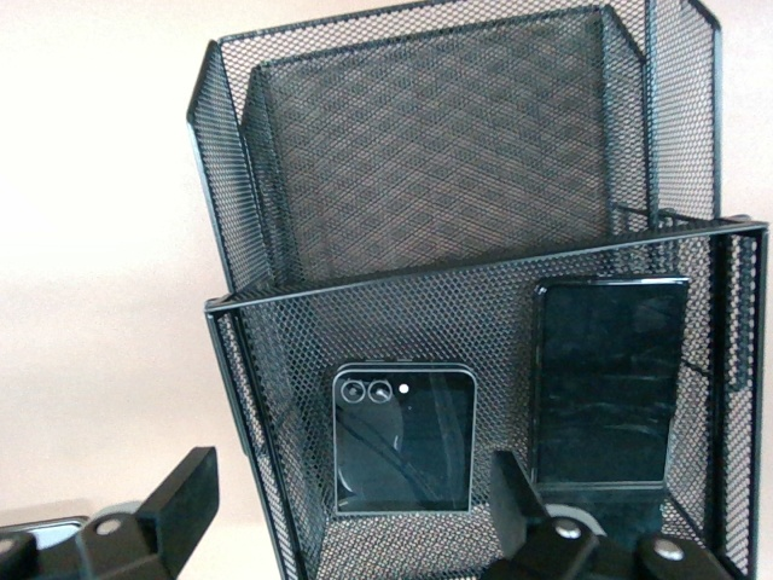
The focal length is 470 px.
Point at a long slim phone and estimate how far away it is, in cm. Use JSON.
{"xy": [609, 382], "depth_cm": 23.1}
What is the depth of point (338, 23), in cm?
28.1
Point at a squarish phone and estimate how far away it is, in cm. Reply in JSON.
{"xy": [405, 441], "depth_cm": 24.6}
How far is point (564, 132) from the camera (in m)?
0.333
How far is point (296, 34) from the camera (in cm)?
30.8
